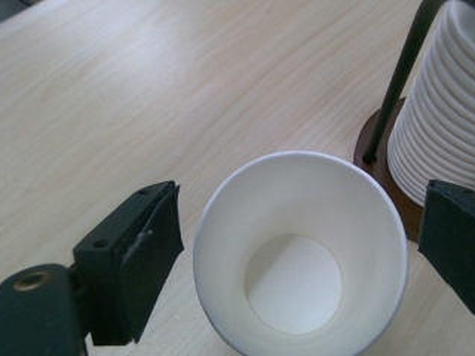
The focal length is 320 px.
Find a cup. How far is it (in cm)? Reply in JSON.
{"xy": [300, 241], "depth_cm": 18.1}
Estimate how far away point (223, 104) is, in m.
0.236
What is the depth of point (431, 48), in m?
0.130
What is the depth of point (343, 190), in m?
0.131
